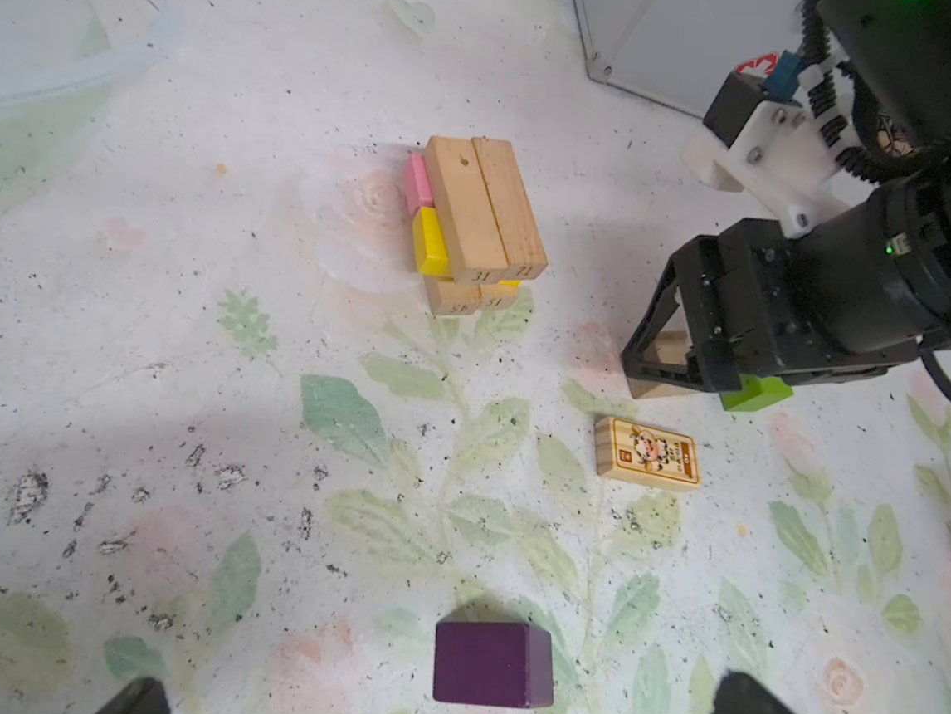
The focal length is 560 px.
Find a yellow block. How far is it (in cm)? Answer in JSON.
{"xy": [428, 229], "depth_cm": 28.6}
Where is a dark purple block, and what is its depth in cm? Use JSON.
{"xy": [495, 657], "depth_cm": 23.0}
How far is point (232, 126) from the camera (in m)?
0.300
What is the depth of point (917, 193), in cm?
20.8
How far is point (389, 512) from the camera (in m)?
0.257
